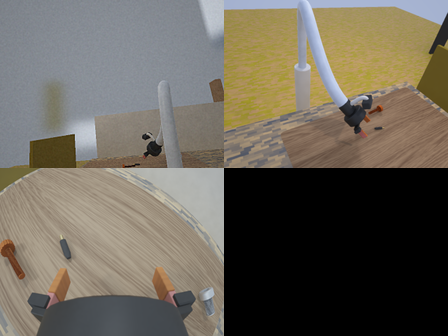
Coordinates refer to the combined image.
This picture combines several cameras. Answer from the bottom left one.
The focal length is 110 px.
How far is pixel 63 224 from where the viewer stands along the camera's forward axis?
0.167 meters

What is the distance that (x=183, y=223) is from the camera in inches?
8.74

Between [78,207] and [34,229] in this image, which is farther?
[78,207]

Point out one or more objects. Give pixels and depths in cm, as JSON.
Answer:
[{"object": "plug", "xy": [65, 247], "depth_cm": 14.0}, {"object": "bolt", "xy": [7, 249], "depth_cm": 11.2}]

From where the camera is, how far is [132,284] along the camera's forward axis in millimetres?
145

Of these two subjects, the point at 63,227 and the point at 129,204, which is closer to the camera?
the point at 63,227

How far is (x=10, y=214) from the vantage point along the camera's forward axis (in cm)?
15.9

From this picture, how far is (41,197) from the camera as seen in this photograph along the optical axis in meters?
0.188

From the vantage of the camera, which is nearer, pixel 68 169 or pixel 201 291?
pixel 201 291

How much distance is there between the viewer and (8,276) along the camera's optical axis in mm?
114

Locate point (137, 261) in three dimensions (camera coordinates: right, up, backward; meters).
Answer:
(0.039, -0.014, -0.160)

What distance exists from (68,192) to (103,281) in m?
0.199

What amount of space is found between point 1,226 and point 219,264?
0.548 m

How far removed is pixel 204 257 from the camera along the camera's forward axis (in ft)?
0.628

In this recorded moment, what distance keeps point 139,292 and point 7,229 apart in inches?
10.57

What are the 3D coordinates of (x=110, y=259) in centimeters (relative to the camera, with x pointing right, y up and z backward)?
(-0.2, -1.1, -15.4)

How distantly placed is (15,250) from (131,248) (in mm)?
197

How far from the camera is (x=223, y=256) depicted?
0.707 feet
